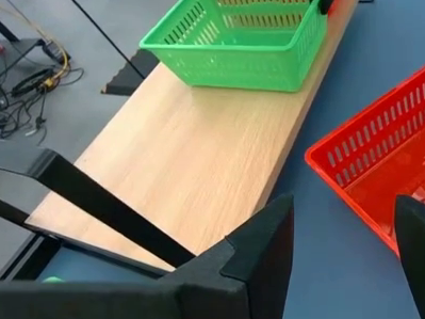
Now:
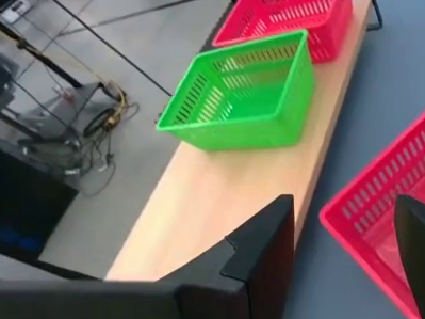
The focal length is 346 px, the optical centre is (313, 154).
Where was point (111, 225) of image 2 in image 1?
[32, 195]
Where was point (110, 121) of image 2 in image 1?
[46, 82]
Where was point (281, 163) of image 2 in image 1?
[262, 107]
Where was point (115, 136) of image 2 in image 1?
[50, 100]
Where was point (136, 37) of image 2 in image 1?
[91, 0]
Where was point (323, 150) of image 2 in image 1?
[309, 99]
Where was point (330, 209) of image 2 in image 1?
[316, 150]
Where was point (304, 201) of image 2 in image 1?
[284, 145]
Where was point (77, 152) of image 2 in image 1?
[0, 111]
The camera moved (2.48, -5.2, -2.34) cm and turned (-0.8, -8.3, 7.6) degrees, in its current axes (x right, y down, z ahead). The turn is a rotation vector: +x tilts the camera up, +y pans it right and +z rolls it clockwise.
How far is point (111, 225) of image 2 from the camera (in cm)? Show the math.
In image 1: (32, 195)
Lens distortion: too large to triangulate
Estimated depth ≈ 198.0 cm
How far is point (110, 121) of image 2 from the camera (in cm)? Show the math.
In image 1: (46, 82)
Lens distortion: small
Corrected for the turn = (46, 82) rotated by (0.8, 8.3, -7.6) degrees = (111, 114)
Shift in y = 114 - 121 = -7 px, too small to triangulate
Estimated depth ≈ 272.8 cm
